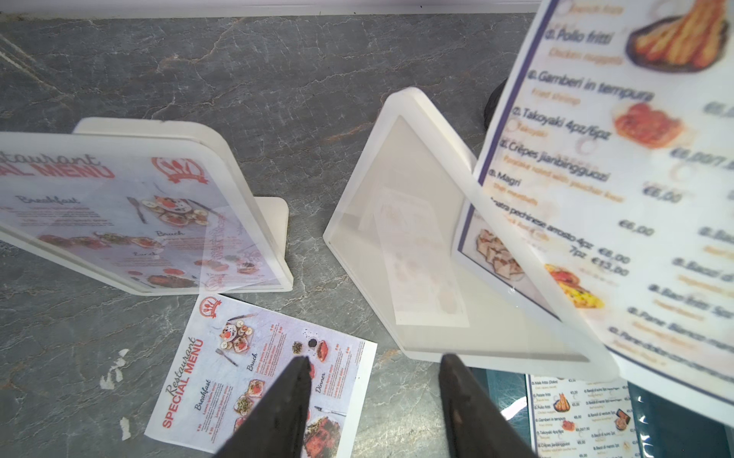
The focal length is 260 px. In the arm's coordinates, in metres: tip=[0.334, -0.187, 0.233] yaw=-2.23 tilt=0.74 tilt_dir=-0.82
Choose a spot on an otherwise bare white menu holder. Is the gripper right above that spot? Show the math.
Otherwise bare white menu holder: at (396, 222)
Where the gripper would land: (345, 322)
Error right in the picture ≈ 0.030 m
Error up in the picture ≈ 0.075 m
Picture right, in the arm's axes = (cos(yaw), sin(yaw)) = (cos(-2.23), sin(-2.23)) = (-0.612, -0.790)
Picture up, in the arm's axes = (-sin(yaw), cos(yaw)) = (0.790, -0.612)
Move = error right × picture right + error up × picture up = 0.030 × (-0.612, -0.790) + 0.075 × (0.790, -0.612) = (0.041, -0.070) m
Goal = tip + move = (0.334, -0.187) + (0.041, -0.070) = (0.375, -0.257) m
Distance to move = √(0.041² + (-0.070)²) = 0.081 m
Lined up (within 0.02 m)? 0.081 ≥ 0.02, so no
